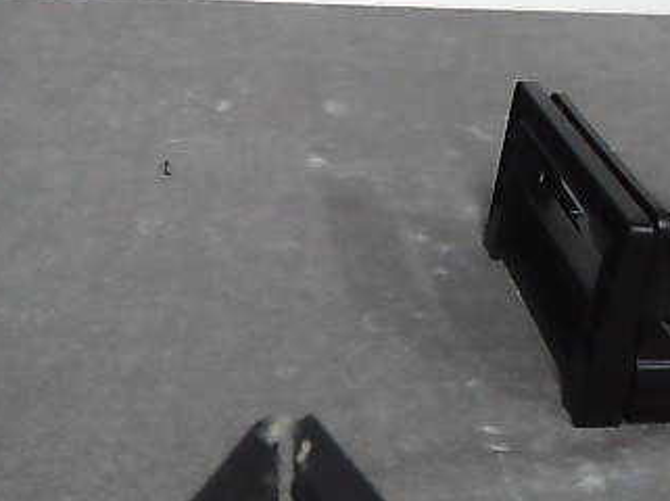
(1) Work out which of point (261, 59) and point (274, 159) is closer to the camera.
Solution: Point (274, 159).
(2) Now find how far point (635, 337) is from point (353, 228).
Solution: 150 mm.
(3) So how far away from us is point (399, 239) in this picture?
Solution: 425 mm.
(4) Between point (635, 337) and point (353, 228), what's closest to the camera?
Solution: Point (635, 337).
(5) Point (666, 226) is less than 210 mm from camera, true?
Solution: Nope.
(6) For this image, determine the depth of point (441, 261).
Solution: 410 mm.
